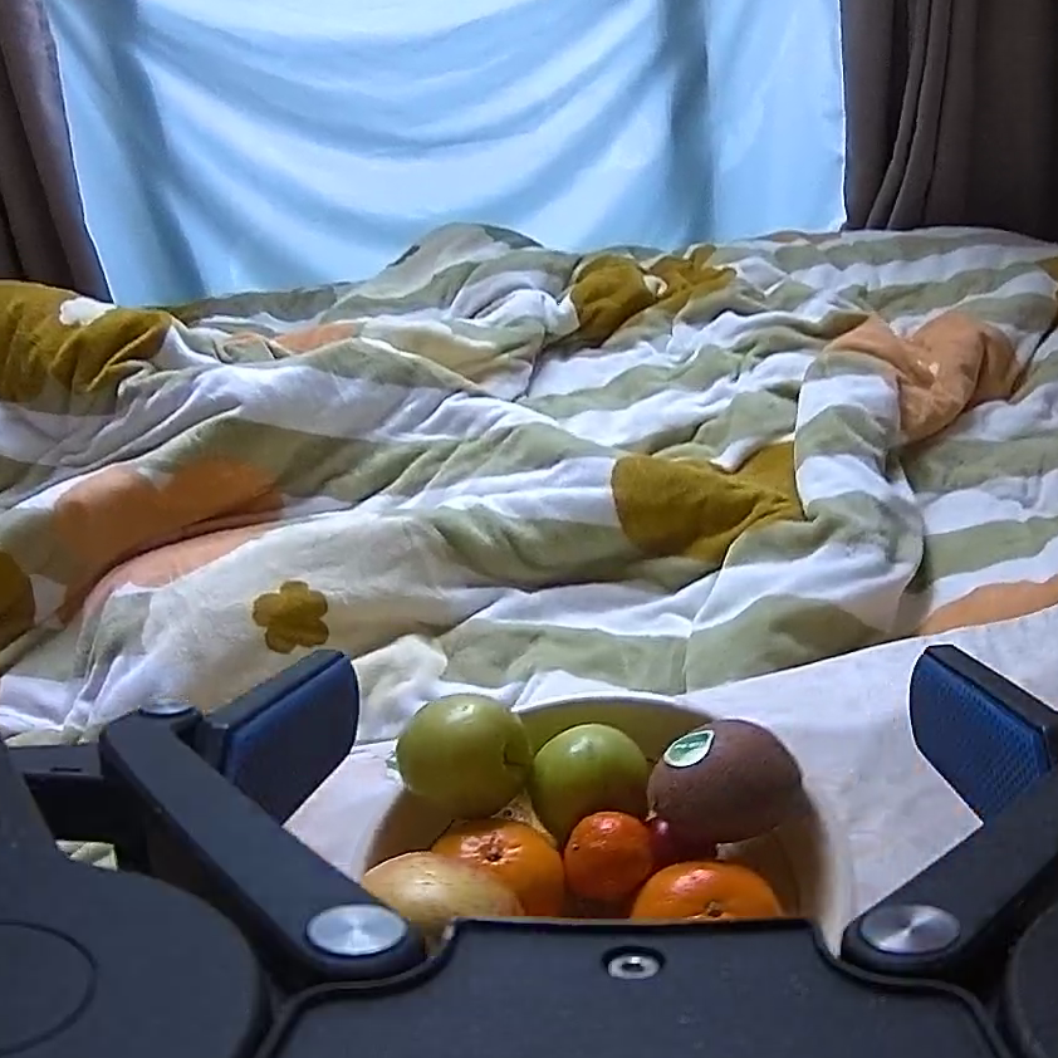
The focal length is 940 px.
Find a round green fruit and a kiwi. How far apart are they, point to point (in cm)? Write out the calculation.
Round green fruit: at (460, 752), depth ≈ 34.5 cm
Kiwi: at (726, 779), depth ≈ 33.4 cm
Gap across the image ≈ 10.2 cm
Depth gap = 34.5 − 33.4 = 1.1 cm
Total distance = √(gap across the image² + depth gap²) = √(10.2² + 1.1²) = 10.3 cm
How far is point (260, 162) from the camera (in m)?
1.392
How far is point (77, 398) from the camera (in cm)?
89.5
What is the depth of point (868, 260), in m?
1.270
